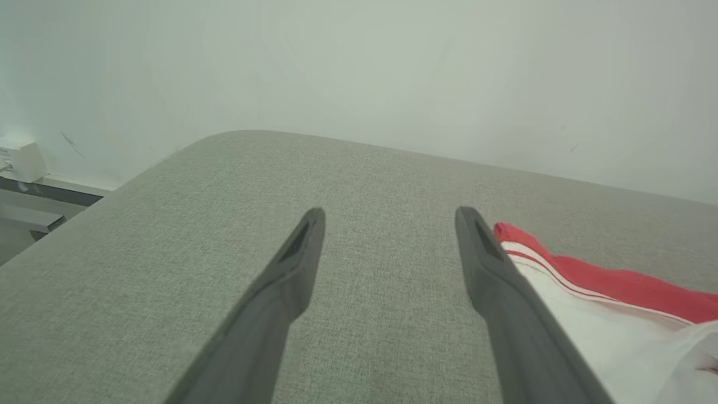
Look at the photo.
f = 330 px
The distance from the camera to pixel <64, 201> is 80.0 cm.
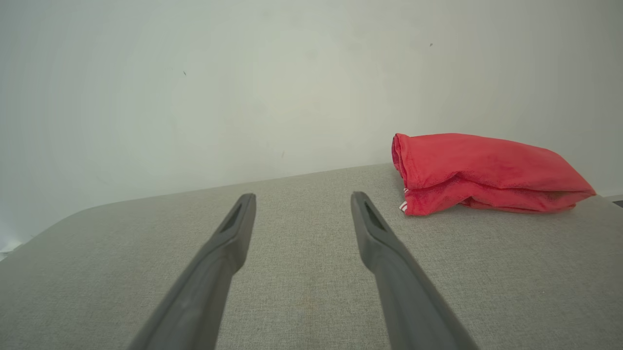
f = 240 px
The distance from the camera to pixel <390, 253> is 7.8 cm.
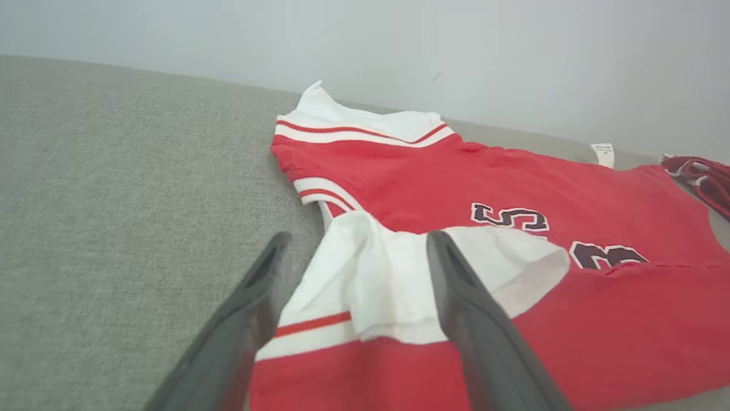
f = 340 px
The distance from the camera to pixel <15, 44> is 40.0 cm.
